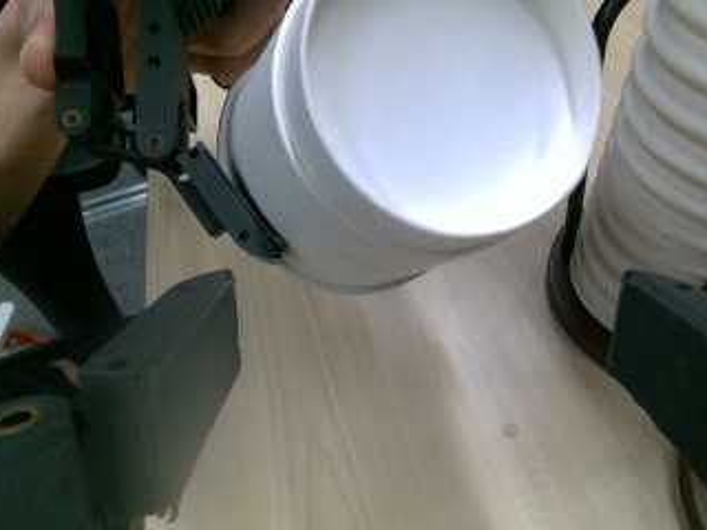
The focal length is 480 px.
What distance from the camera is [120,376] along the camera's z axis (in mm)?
62

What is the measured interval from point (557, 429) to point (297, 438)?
10.7 centimetres

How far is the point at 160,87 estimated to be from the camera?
5.27 inches

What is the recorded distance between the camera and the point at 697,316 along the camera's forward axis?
72 mm

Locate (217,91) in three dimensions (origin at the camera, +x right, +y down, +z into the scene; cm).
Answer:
(-10.5, -13.5, 37.9)

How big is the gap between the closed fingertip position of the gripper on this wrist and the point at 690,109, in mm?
89

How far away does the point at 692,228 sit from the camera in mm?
136

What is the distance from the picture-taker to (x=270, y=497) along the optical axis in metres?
0.191

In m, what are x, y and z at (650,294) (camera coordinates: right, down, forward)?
(0.052, 0.005, 0.081)

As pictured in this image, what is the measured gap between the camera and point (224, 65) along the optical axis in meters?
0.183

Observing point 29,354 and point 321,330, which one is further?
point 29,354

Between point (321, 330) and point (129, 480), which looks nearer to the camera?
point (129, 480)

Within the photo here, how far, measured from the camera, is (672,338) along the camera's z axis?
76 mm

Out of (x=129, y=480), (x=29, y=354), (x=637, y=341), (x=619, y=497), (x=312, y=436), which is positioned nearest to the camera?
(x=129, y=480)

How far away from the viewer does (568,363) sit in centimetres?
20.3

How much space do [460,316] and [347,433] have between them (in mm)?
74

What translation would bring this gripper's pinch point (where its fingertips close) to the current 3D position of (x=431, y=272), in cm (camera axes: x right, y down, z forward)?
(2.5, -0.4, 13.2)

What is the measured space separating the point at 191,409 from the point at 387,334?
15.8 cm

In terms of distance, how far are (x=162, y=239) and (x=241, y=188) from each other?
170mm

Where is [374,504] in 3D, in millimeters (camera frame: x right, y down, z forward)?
(8, 92, 183)

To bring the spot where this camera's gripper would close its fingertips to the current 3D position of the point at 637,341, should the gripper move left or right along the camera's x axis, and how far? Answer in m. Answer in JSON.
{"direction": "right", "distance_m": 0.037}

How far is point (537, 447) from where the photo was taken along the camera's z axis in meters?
0.185

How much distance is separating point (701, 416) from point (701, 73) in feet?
0.291

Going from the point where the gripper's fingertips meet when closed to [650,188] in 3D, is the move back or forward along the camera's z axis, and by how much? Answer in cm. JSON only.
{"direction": "forward", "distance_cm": 2.9}

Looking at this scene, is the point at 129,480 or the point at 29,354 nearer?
the point at 129,480

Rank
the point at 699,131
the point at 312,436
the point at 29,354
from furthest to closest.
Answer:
the point at 29,354, the point at 312,436, the point at 699,131
